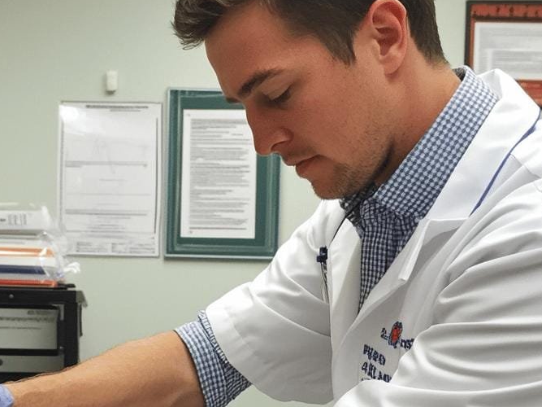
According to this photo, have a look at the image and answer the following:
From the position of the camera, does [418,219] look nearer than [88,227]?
Yes

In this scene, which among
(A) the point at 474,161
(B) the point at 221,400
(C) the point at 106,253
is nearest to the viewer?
(A) the point at 474,161

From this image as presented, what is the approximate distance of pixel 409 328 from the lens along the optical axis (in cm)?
105

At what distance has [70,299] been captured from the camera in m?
2.25

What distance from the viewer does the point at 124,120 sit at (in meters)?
2.91

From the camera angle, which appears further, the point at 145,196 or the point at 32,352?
the point at 145,196

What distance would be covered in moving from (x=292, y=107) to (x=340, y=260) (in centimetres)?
28

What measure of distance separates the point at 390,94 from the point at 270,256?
1.85 m

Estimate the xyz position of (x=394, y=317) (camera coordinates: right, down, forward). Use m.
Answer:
(0.14, 0.14, 1.10)

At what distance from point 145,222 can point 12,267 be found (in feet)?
2.20

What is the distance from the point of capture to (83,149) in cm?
289

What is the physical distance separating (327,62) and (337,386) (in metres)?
0.43

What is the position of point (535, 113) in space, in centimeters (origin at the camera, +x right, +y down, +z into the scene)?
(31, -10, 112)

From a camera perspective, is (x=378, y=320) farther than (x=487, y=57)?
No

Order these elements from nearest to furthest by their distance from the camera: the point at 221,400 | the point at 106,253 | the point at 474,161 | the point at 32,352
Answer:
the point at 474,161 → the point at 221,400 → the point at 32,352 → the point at 106,253

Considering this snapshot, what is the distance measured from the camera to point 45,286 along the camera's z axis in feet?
7.53

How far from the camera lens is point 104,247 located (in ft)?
9.41

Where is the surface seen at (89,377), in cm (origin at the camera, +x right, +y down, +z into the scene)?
(-26, 25, 130)

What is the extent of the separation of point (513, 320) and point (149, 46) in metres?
2.23

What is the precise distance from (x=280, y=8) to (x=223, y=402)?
2.11 ft

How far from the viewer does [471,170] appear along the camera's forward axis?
1056 millimetres

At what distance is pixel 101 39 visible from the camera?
9.54 ft

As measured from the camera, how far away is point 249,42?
1.07 metres
